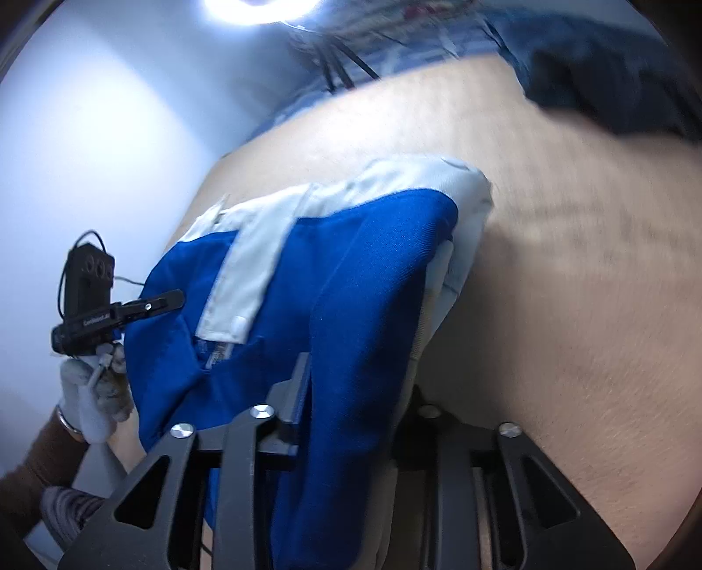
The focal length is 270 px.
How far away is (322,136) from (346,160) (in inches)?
5.45

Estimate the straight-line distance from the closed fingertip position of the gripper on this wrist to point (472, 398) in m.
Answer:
0.074

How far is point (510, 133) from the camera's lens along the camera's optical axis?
205 millimetres

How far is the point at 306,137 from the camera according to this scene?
17.14 inches

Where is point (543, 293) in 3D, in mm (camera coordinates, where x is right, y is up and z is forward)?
(122, 0, 135)

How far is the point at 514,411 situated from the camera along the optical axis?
0.385 ft

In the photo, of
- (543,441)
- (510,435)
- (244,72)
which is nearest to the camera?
(510,435)

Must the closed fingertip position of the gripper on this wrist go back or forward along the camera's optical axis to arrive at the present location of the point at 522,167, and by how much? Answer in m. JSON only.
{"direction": "forward", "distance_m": 0.051}

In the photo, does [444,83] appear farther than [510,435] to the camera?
Yes

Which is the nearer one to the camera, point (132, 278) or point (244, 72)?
point (132, 278)

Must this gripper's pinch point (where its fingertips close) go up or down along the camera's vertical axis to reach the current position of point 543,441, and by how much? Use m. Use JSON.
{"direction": "down", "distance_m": 0.044}

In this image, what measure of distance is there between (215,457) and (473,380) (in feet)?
0.443

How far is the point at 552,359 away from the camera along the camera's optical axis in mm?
118

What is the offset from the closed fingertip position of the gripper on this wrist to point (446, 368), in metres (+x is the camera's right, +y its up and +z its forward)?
(0.059, -0.009, 0.020)

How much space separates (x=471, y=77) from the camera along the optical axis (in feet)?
0.994

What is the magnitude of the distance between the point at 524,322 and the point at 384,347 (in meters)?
0.109

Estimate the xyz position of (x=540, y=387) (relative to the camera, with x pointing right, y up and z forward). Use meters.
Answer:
(0.108, -0.053, 0.115)

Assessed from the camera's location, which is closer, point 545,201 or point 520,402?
point 520,402

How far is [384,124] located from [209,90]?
60.9 centimetres

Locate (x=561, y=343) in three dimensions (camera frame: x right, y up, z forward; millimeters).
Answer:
(124, -29, 118)

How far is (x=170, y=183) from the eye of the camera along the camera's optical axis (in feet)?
1.681

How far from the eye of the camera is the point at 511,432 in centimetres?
6.4

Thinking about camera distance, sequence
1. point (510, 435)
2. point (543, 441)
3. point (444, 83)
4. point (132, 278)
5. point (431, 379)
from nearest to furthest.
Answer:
point (510, 435), point (543, 441), point (431, 379), point (444, 83), point (132, 278)

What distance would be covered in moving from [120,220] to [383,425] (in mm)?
638

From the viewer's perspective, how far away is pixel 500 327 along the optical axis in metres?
0.142

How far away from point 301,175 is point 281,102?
67.3 centimetres

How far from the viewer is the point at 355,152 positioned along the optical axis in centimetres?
31.4
